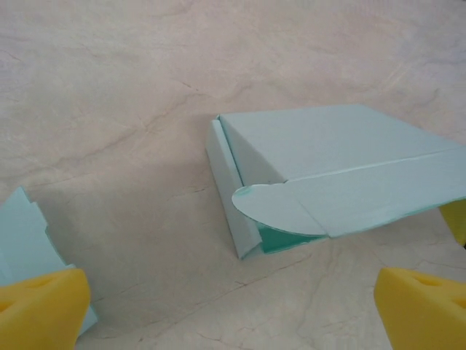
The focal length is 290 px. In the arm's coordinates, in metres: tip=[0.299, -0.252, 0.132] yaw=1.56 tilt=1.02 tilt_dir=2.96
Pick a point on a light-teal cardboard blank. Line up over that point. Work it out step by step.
Light-teal cardboard blank: pixel (30, 255)
Spot straight below the gripper: (183, 316)
Error right in the image ≈ -0.096 m
Error up in the image ≈ 0.030 m
Image right, in the arm's axes = (cos(yaw), sin(yaw)) = (cos(1.56), sin(1.56)) = (0.011, 1.000)
Image up, in the arm's axes = (-sin(yaw), cos(yaw)) = (-1.000, 0.011)
Move = error right * image right + error up * image up = -0.096 * (0.011, 1.000) + 0.030 * (-1.000, 0.011) = (-0.031, -0.096) m
Goal = tip + move = (0.299, -0.252) + (-0.031, -0.096) = (0.268, -0.348) m
Distance to move = sqrt((-0.031)^2 + (-0.096)^2) = 0.101 m
Already lined up (within 0.02 m)? 0.101 >= 0.02, so no
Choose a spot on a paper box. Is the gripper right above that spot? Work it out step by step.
Paper box: pixel (317, 173)
Spot straight below the gripper: (183, 316)
Error right in the image ≈ 0.053 m
Error up in the image ≈ 0.062 m
Image right, in the arm's axes = (cos(yaw), sin(yaw)) = (cos(1.56), sin(1.56)) = (0.011, 1.000)
Image up, in the arm's axes = (-sin(yaw), cos(yaw)) = (-1.000, 0.011)
Move = error right * image right + error up * image up = 0.053 * (0.011, 1.000) + 0.062 * (-1.000, 0.011) = (-0.061, 0.054) m
Goal = tip + move = (0.299, -0.252) + (-0.061, 0.054) = (0.238, -0.198) m
Distance to move = sqrt((-0.061)^2 + 0.054^2) = 0.081 m
Lined up (within 0.02 m)? 0.081 >= 0.02, so no
